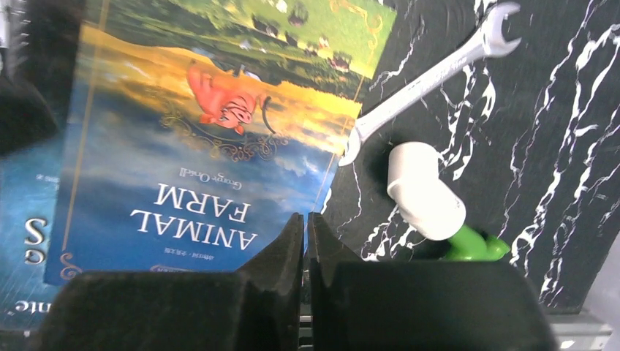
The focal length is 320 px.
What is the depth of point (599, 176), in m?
0.299
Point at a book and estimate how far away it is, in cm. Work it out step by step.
Pixel: (220, 84)
Endpoints: (65, 142), (345, 142)
Apparent size = 345 − 65 = 280 px
Real size ≈ 15.1 cm
Distance from the camera = focal length × real size / apparent size = 320 × 15.1 / 280 = 17.3 cm
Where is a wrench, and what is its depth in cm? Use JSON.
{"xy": [485, 45], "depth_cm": 22.4}
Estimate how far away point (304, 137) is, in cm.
18.9
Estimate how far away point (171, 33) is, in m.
0.154
